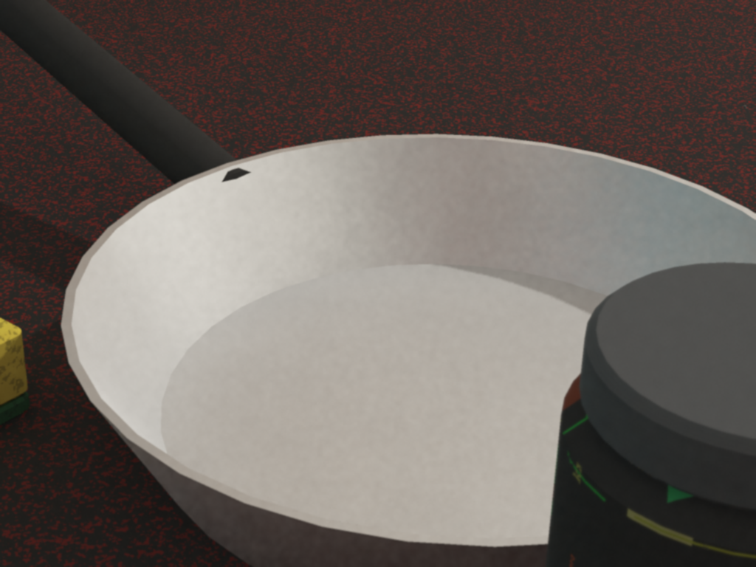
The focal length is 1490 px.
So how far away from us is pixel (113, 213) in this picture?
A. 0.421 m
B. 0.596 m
B.
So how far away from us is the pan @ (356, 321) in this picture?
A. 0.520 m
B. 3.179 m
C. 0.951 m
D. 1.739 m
A.
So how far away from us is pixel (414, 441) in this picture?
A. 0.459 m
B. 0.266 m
A.
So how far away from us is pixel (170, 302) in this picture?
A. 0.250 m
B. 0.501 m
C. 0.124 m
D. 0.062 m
B.
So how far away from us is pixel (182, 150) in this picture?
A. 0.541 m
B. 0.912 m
A.
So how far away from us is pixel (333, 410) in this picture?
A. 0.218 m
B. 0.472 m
B.
